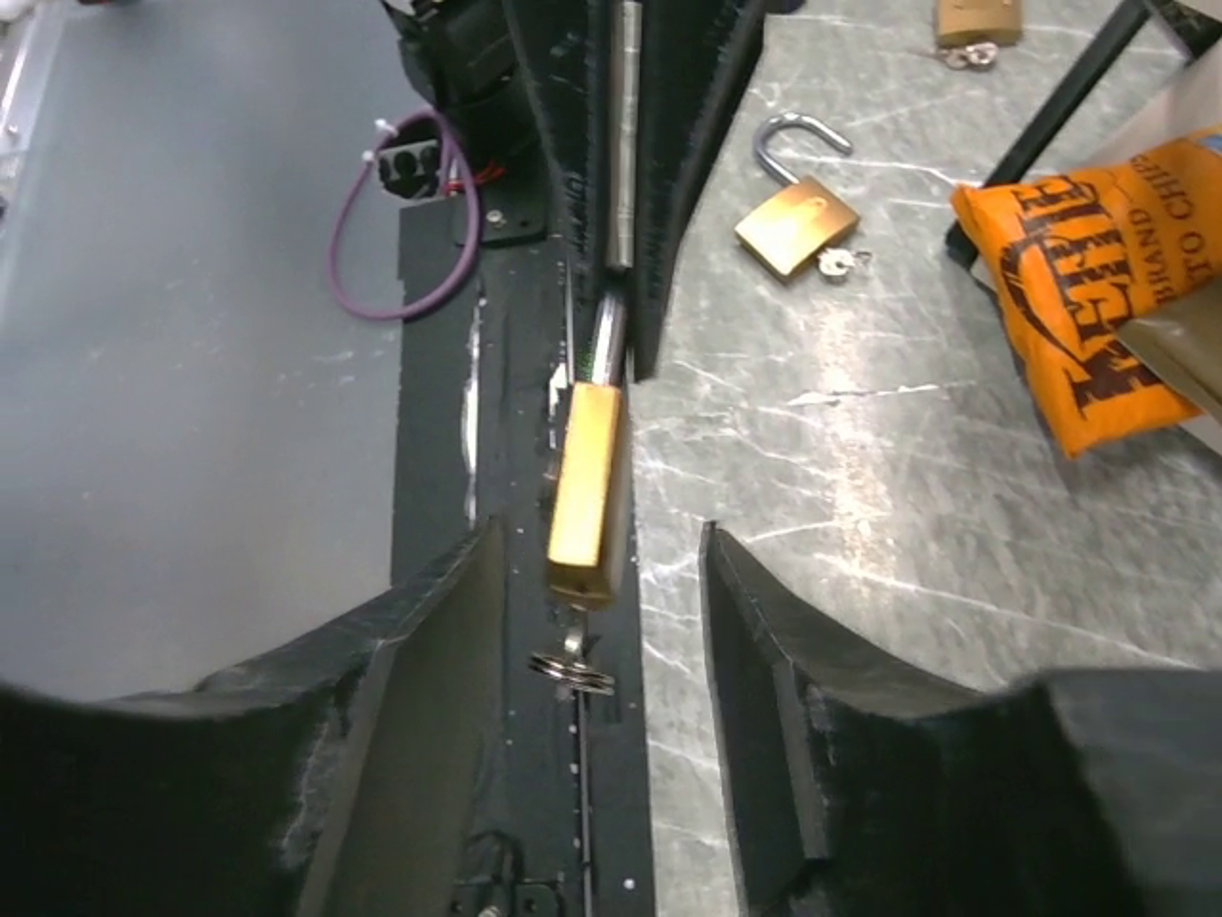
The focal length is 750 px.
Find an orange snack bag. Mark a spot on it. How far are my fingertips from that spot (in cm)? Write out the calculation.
Where the fingertips would meet: at (598, 548), depth ≈ 14.9 cm
Orange snack bag: at (1108, 287), depth ≈ 39.7 cm
Ahead = object depth - fingertip depth = 39.7 - 14.9 = 24.8 cm
Right of the fingertips ≈ 26.3 cm
Down from the fingertips ≈ -10.8 cm
Straight-line distance = √(ahead² + right² + down²) = √(24.8² + 26.3² + (-10.8)²) = 37.7 cm
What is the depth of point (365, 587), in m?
0.47
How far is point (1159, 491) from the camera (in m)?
0.41
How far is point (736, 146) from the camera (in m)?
0.55
